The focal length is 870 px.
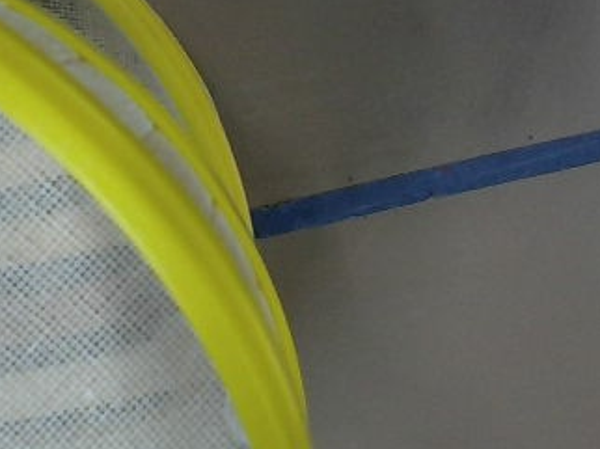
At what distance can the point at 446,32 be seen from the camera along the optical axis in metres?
0.26

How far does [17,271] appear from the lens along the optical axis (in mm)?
148

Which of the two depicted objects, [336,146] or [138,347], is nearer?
[138,347]

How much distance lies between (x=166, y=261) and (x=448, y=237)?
17.3cm

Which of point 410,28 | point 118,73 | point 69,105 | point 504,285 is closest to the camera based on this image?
point 69,105

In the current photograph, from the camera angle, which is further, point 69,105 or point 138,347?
point 138,347

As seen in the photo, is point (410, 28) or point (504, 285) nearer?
point (410, 28)

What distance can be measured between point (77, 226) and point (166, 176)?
0.04 metres

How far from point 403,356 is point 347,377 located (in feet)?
0.06

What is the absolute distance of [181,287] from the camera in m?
0.12

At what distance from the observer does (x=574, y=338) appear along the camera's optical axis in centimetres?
29.2

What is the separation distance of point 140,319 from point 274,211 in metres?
0.12

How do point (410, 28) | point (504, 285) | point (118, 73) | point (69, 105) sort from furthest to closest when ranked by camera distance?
point (504, 285) > point (410, 28) > point (118, 73) > point (69, 105)

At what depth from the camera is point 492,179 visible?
275 millimetres

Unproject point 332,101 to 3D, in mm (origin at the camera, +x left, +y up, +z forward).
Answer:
(-10, 37, 262)

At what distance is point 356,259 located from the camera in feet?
0.90

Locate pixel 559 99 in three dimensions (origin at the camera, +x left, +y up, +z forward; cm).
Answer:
(-7.9, 3.8, 27.2)

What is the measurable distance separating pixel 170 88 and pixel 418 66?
103 millimetres

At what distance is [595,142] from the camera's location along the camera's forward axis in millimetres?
277

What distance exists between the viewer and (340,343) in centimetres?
28.1

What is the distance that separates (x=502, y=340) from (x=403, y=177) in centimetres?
6.4

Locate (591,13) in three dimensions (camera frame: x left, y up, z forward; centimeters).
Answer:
(-8.8, 6.4, 26.8)

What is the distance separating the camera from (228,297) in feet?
0.40
